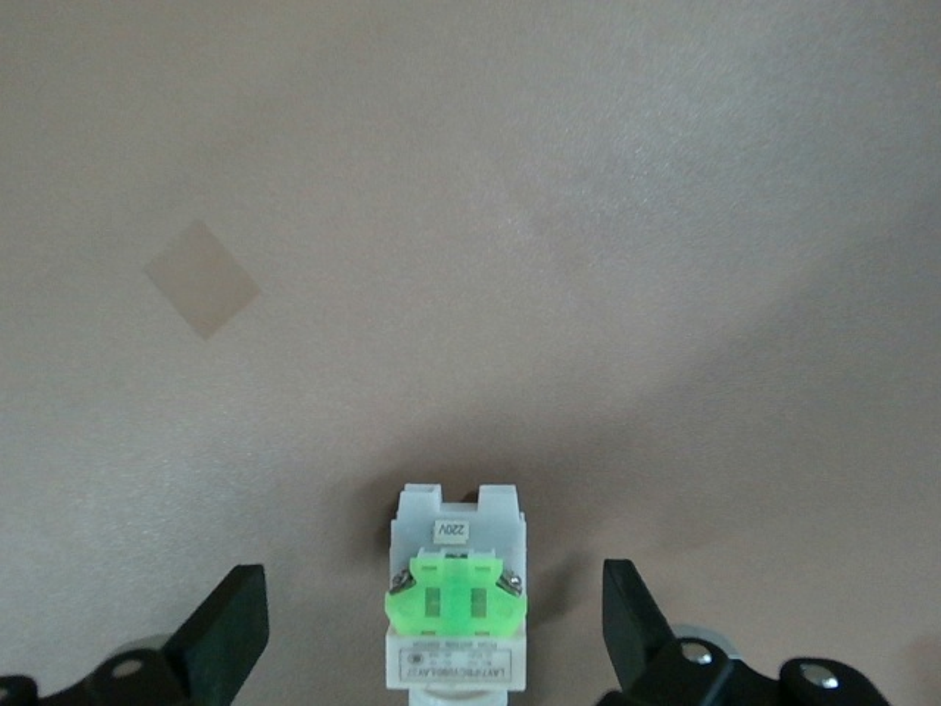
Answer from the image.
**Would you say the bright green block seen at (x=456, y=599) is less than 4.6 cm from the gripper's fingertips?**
yes

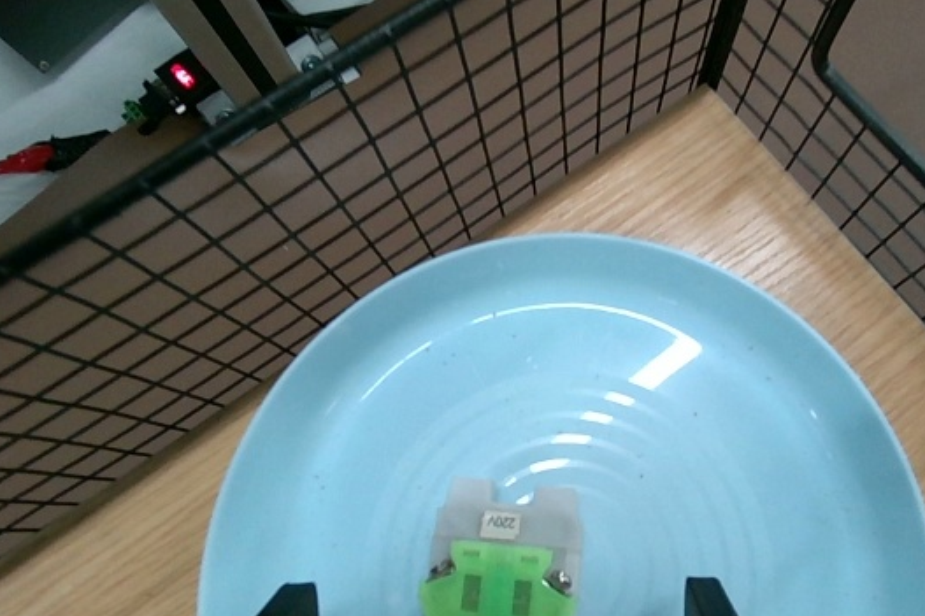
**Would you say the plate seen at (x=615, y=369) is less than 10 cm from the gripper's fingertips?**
yes

